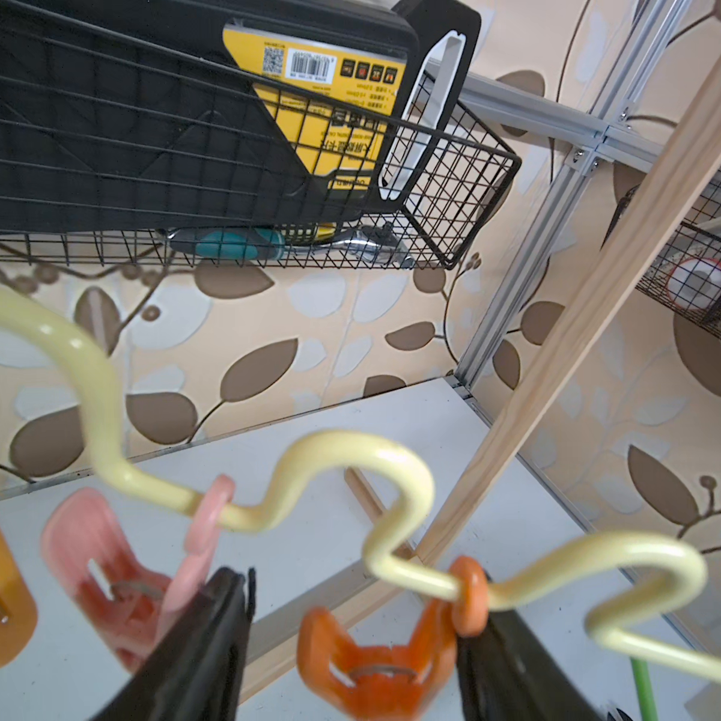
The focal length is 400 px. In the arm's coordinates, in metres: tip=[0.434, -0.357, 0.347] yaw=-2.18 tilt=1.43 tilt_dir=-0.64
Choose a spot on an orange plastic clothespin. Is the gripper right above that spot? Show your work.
Orange plastic clothespin: pixel (375, 661)
Spot straight below the gripper: (352, 587)
Gap right in the picture ~ 0.011 m
Gap up in the picture ~ -0.008 m
Picture right, in the arm's axes = (cos(yaw), sin(yaw)) = (cos(-2.18), sin(-2.18)) = (-0.572, -0.820)
Picture up, in the arm's axes = (-sin(yaw), cos(yaw)) = (0.820, -0.572)
Move = gap right * picture right + gap up * picture up = 0.011 * (-0.572, -0.820) + (-0.008) * (0.820, -0.572) = (-0.013, -0.004) m
Goal = tip + move = (0.434, -0.357) + (-0.013, -0.004) = (0.421, -0.361) m
Length of the move = sqrt((-0.013)**2 + (-0.004)**2) = 0.014 m
Lined up (within 0.02 m)? 0.014 < 0.02, so yes
